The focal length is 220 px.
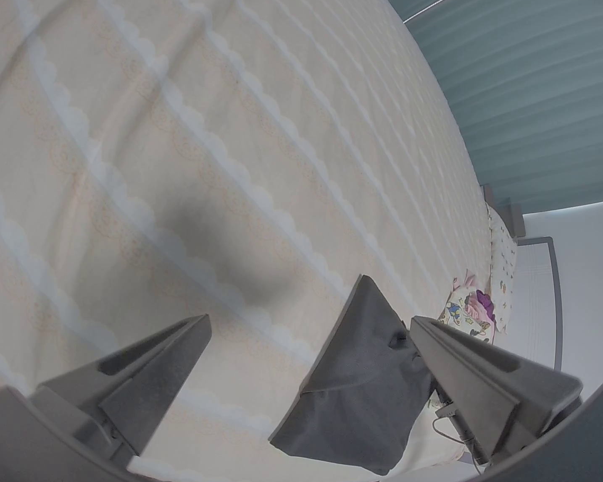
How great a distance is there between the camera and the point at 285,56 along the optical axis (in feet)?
0.654

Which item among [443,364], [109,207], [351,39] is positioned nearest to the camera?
[443,364]

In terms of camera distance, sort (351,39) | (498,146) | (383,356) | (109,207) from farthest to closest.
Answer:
(498,146) > (351,39) > (383,356) > (109,207)

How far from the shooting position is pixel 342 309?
0.756ft

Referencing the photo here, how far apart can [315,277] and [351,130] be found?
19.5 centimetres

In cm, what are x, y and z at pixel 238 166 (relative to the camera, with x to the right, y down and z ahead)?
(-5.1, -5.9, 16.7)

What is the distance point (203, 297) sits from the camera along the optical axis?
0.474 feet

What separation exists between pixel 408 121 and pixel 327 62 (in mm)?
254

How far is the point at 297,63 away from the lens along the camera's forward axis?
0.692ft

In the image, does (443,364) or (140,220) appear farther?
(140,220)

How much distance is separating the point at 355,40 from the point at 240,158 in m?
0.381

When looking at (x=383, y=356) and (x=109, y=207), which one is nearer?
(x=109, y=207)

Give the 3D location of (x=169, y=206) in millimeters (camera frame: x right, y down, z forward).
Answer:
(-90, -21, 133)

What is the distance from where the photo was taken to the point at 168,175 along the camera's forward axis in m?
0.133

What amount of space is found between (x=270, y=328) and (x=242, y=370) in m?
0.040

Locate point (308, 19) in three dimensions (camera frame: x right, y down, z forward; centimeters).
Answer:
(0.8, -33.5, 23.1)

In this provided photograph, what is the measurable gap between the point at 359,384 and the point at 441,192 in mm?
499

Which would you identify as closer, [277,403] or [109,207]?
[109,207]

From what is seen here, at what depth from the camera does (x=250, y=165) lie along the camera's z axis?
173 millimetres

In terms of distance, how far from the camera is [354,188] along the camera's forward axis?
25.8 cm

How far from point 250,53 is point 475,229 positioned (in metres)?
1.009

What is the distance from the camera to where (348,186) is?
0.250 metres

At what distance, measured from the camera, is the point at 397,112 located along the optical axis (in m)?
0.372
